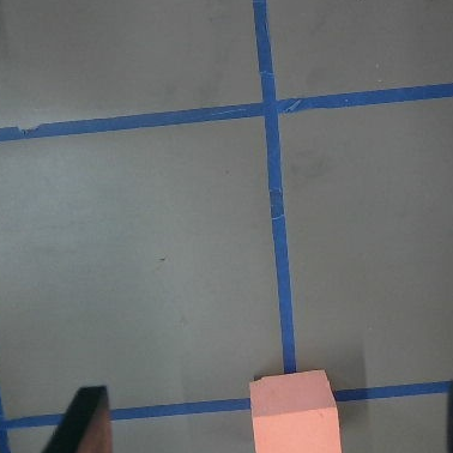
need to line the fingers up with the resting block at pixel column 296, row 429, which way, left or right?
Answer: right
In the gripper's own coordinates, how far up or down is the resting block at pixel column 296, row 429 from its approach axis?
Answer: down: 13.5 centimetres
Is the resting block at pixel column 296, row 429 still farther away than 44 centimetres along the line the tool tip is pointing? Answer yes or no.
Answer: no
